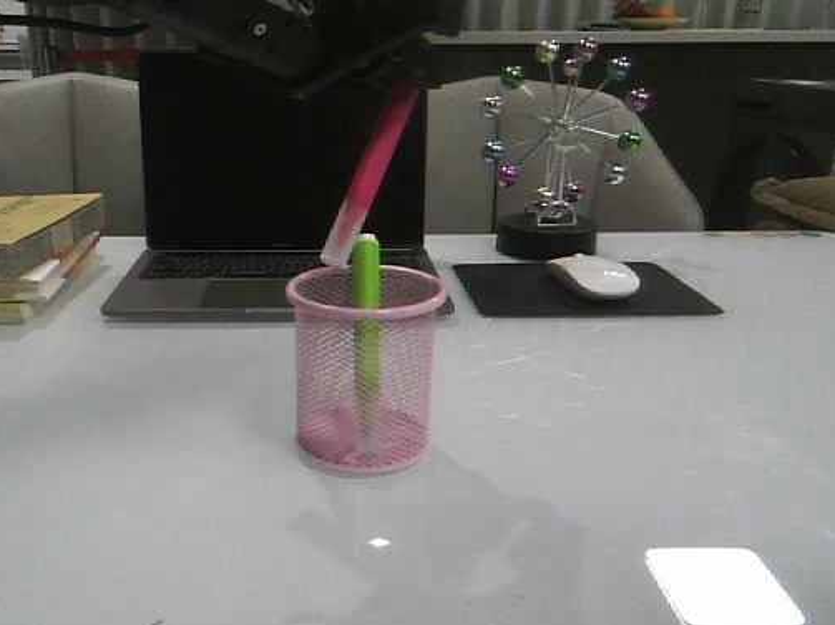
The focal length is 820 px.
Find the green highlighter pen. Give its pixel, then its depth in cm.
(366, 252), 48.3 cm
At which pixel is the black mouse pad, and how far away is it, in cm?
(568, 285), 73.8 cm
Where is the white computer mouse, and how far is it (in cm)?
(601, 277), 73.1 cm
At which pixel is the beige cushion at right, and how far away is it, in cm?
(819, 199), 156.2 cm
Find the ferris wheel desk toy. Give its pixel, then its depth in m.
(532, 145), 1.123 m
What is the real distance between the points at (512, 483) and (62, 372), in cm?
33.9
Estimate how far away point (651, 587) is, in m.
0.372
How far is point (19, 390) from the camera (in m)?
0.579
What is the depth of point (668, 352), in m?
0.635
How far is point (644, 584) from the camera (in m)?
0.374
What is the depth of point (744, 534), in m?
0.410
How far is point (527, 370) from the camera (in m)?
0.601
